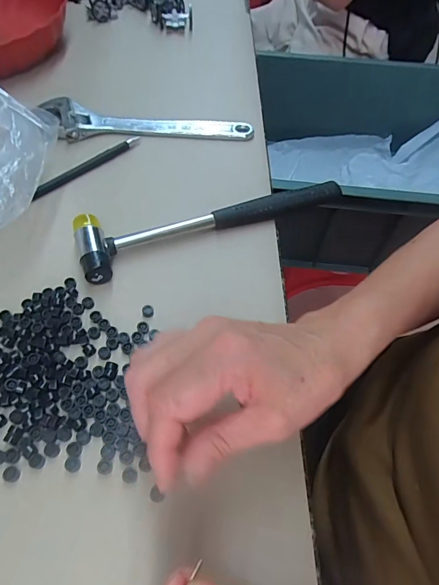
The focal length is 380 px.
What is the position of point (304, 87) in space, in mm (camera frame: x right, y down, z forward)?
(154, -372, 718)

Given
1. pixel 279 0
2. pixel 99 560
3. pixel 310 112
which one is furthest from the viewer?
pixel 279 0

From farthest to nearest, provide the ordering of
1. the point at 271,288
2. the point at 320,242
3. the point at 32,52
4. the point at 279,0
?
1. the point at 279,0
2. the point at 320,242
3. the point at 32,52
4. the point at 271,288

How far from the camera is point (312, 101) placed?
73.5cm

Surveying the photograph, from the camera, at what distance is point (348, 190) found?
1.631 feet

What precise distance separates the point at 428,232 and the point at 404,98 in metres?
0.52

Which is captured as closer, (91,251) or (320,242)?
(91,251)

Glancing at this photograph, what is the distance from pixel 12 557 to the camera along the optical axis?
212mm

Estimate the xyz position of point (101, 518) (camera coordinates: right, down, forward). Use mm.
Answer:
(-71, 136, 224)

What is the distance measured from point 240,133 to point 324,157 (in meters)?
0.42

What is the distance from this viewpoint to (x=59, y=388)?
10.35 inches

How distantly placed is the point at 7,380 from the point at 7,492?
7.3 cm

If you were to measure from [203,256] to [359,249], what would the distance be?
0.36m

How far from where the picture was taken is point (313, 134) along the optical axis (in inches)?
31.16

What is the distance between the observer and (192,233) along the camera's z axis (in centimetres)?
34.5

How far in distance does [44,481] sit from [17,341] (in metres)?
0.10

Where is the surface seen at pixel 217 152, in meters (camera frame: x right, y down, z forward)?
(-0.002, -0.154, 0.428)

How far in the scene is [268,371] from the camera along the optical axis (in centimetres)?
18.6

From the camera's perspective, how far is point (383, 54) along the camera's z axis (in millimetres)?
870

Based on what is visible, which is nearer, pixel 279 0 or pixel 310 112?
pixel 310 112

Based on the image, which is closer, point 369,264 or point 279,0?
point 369,264

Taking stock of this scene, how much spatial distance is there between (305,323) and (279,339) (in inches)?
1.75

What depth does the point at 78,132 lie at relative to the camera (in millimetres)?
418
